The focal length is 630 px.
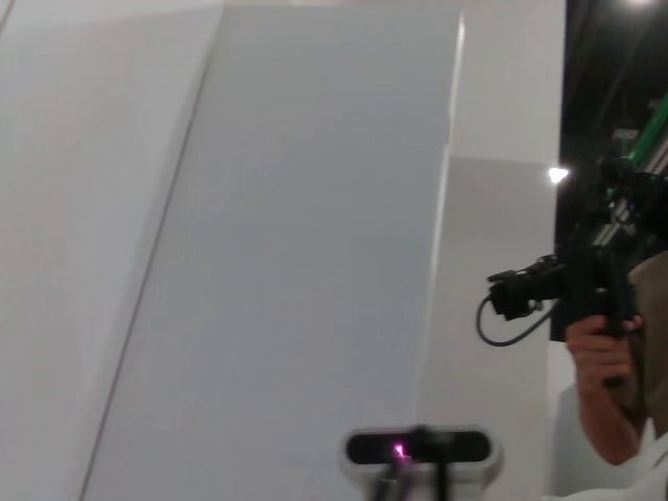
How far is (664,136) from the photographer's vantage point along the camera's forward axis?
3389 millimetres

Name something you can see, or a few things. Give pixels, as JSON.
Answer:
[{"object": "cable", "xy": [499, 343]}]

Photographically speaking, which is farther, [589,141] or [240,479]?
[589,141]

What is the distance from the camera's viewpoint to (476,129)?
6.403 ft

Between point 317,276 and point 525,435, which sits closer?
point 317,276

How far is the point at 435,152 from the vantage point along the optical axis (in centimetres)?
88.8

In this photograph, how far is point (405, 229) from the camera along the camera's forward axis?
86.8 centimetres

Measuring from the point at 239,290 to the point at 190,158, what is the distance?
0.719 feet

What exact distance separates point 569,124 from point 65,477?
3964mm

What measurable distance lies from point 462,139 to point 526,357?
2.243 ft

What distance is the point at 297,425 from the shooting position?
0.813 m

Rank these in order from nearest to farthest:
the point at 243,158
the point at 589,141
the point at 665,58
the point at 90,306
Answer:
the point at 90,306 < the point at 243,158 < the point at 665,58 < the point at 589,141

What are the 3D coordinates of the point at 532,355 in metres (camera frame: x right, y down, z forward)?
(0.542, 0.269, 1.685)

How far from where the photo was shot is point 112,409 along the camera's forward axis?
2.791 ft

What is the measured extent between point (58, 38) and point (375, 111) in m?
0.431

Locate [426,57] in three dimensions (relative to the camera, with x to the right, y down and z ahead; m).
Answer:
(0.144, -0.285, 0.930)

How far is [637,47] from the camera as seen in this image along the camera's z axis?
3434 millimetres

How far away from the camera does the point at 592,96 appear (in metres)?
3.828
